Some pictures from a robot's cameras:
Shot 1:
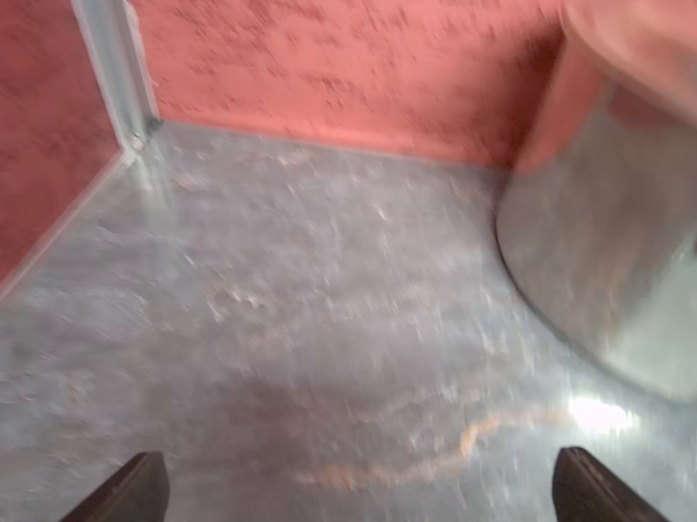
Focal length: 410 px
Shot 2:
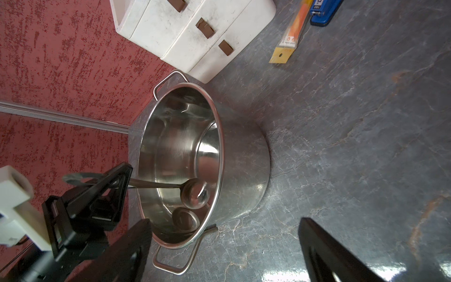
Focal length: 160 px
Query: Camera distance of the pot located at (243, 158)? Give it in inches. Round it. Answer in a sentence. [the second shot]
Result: The camera is separated from the pot located at (243, 158) by 10 inches.
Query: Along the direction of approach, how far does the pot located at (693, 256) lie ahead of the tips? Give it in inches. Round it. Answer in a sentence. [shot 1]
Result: The fingertips would draw level with the pot located at (693, 256) after a forward move of 5 inches.
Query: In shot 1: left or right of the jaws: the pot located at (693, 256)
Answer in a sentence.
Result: To reach the pot located at (693, 256), the hand has to go right.
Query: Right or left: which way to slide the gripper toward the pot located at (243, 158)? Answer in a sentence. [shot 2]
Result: To bring the tool in line with the pot located at (243, 158), nudge it right.
